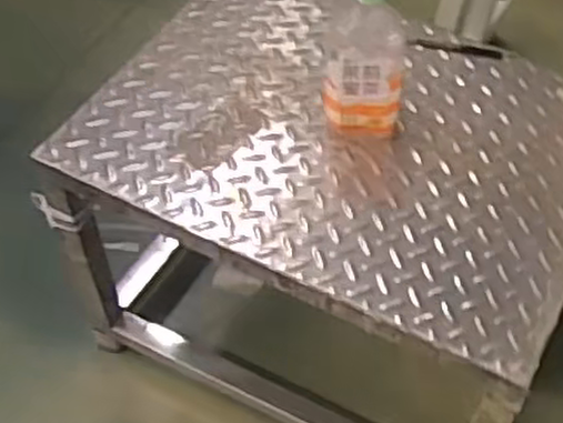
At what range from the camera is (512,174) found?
3.448 ft

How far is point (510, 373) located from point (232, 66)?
0.589m

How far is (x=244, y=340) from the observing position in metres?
1.438

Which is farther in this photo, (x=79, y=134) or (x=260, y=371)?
(x=260, y=371)

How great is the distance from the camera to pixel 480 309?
0.929 meters

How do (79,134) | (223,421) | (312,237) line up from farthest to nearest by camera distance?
(223,421)
(79,134)
(312,237)

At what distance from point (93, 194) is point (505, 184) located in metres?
0.512

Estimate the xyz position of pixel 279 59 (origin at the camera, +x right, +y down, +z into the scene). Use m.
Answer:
(0.000, -0.213, 1.194)

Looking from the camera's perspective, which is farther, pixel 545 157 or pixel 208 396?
pixel 208 396

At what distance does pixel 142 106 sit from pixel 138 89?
0.101 feet

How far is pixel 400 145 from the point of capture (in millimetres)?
1090

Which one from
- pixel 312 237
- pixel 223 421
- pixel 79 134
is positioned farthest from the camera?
pixel 223 421

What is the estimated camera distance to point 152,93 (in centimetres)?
115.2

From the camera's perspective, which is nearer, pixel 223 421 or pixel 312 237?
pixel 312 237

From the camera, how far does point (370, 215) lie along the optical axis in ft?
3.325

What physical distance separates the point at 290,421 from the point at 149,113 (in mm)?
543

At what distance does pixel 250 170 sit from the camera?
103.0 centimetres

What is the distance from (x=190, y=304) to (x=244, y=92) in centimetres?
44.6

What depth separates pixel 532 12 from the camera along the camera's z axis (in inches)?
78.06

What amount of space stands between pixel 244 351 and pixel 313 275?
0.519 metres

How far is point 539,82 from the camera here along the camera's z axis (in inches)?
45.88

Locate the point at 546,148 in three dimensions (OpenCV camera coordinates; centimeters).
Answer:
(35.6, -8.6, 108.1)

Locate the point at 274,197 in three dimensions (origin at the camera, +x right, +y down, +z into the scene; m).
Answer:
(-0.006, -0.016, 1.010)
